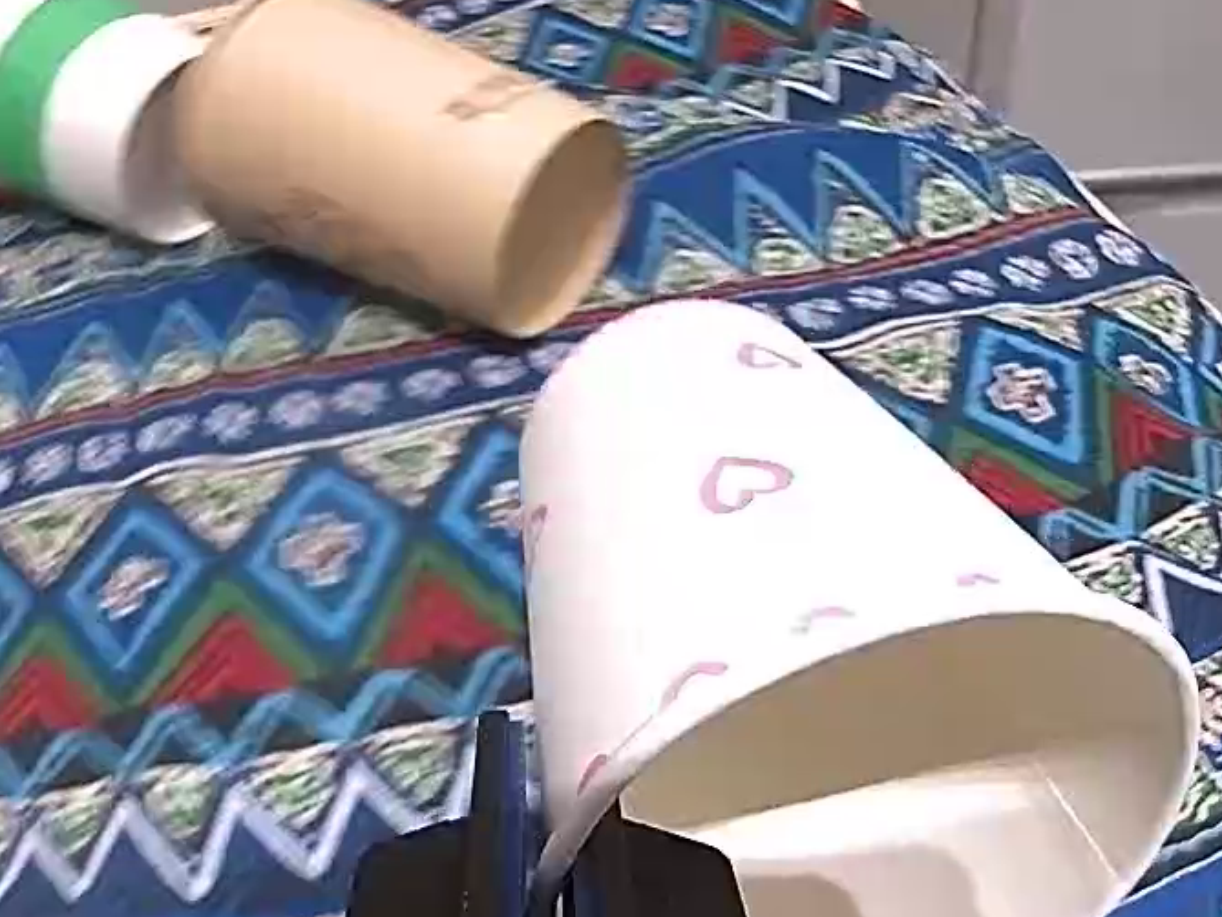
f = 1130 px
[request] From which side should air be blown at the brown cup at <351, 139> to move it toward the photo's middle, right or left?
[reply] left
[request] If a reach ended at the small cup at <37, 81> instead of the brown cup at <351, 139>, which way must the arm go to fix it, left or right?
[reply] right
